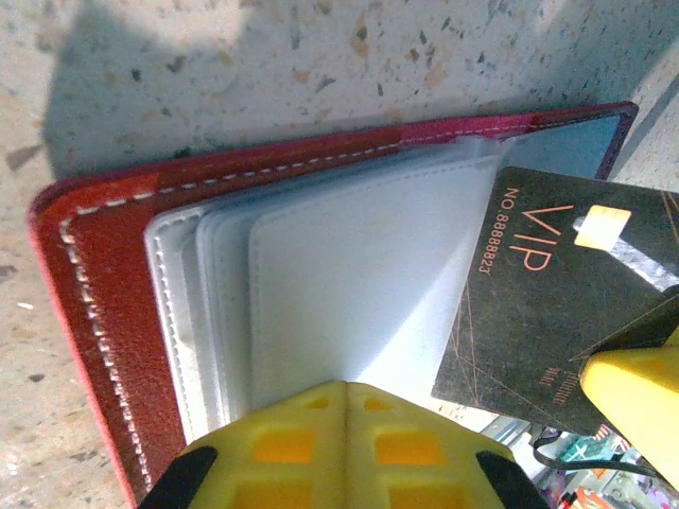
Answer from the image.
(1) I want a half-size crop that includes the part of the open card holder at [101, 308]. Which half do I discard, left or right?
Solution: right
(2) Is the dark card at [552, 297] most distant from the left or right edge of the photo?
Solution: left
